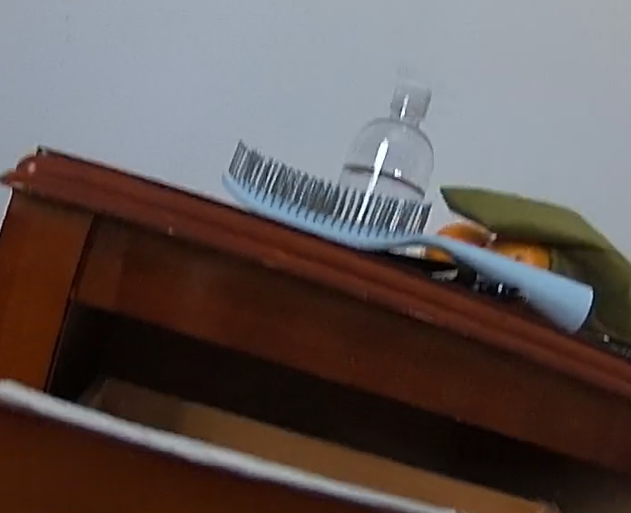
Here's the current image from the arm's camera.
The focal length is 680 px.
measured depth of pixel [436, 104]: 79.0 cm
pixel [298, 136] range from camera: 76.7 cm
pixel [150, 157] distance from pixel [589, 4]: 61.0 cm
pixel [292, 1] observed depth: 77.6 cm
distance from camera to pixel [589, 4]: 82.2 cm
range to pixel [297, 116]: 76.9 cm
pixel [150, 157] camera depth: 74.5 cm
